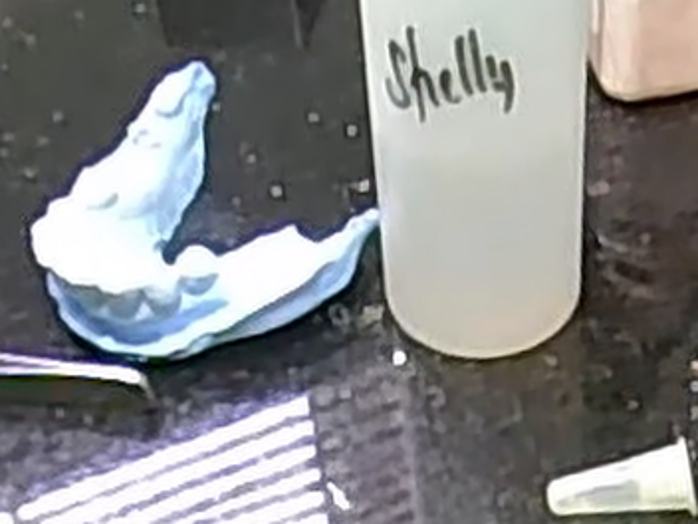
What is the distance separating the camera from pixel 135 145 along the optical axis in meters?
0.343

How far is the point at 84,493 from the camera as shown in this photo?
0.288 meters

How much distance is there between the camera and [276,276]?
0.308 metres

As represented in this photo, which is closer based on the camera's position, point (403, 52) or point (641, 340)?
point (403, 52)

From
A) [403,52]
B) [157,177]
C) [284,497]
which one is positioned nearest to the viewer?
[403,52]

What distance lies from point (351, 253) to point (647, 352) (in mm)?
62

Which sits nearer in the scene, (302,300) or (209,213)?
(302,300)

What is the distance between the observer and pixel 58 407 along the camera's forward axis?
30.5 centimetres

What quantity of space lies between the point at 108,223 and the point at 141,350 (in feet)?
0.098

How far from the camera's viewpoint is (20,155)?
36.6cm

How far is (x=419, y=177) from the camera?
0.280 meters

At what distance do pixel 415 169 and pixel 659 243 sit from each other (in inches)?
2.76

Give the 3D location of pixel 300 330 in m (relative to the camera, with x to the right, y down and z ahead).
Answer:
(-0.010, 0.014, 0.314)

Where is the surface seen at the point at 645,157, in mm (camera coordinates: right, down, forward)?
(68, -24, 345)

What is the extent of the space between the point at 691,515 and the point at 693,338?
45mm

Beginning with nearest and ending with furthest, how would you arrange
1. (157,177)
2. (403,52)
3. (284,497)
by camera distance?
(403,52) → (284,497) → (157,177)

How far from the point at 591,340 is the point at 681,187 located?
0.171 ft

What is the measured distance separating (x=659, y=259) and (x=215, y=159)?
0.106 meters

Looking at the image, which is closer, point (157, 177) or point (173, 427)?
point (173, 427)

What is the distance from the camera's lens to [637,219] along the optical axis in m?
0.329

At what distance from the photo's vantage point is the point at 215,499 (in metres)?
0.286

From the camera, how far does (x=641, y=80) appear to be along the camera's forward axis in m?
0.351

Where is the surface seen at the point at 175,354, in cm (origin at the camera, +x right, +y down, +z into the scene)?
(-3.4, 1.8, 30.6)
